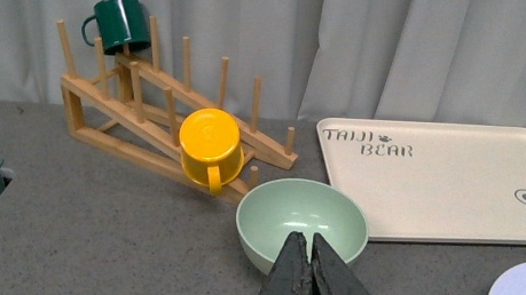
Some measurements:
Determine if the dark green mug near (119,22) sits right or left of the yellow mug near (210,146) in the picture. Left.
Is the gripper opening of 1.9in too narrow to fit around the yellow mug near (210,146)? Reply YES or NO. YES.
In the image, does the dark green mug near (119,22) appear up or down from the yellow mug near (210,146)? Up.
